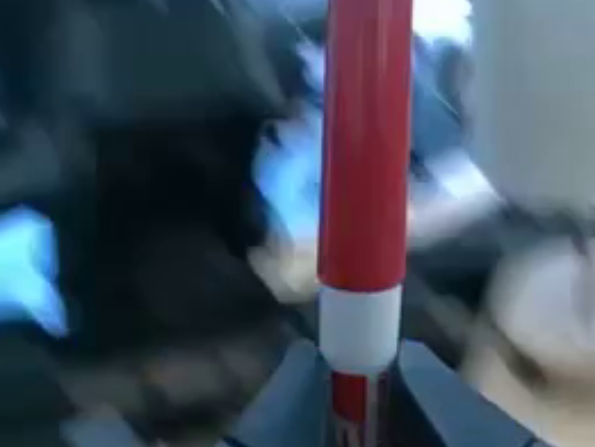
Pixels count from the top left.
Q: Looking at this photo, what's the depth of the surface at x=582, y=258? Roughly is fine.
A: 0.54 m
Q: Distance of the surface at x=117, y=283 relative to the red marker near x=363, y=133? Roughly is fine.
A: 0.12 m
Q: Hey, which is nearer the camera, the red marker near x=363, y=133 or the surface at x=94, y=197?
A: the red marker near x=363, y=133
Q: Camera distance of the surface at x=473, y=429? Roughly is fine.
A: 0.08 m
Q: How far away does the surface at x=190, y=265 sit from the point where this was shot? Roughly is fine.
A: 0.19 m
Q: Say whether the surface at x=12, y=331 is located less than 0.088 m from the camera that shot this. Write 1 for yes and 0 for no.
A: 0
